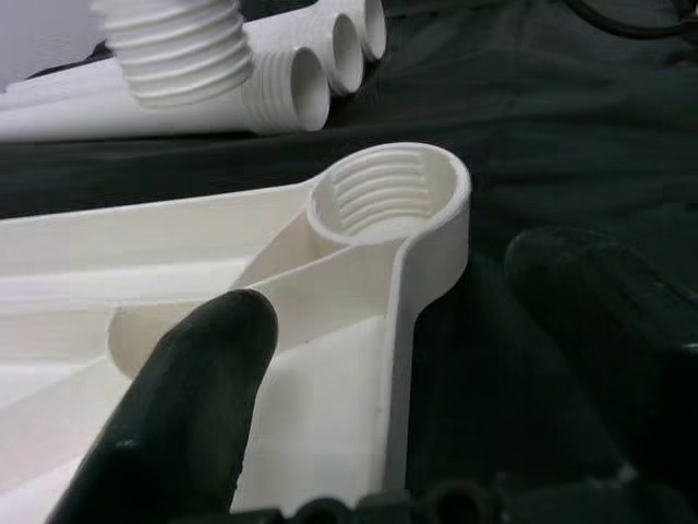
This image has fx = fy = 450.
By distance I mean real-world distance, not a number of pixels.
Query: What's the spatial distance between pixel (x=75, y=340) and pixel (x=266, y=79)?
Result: roughly 6.6 inches
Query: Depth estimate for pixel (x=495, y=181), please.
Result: roughly 8.1 inches
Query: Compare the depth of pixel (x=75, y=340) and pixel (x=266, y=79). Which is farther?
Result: pixel (x=266, y=79)
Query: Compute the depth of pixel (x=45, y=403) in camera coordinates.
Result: roughly 5.5 inches
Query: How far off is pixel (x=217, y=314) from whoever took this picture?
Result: roughly 3.3 inches
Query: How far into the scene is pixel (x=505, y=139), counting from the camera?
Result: roughly 9.1 inches
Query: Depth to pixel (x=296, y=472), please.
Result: roughly 4.3 inches
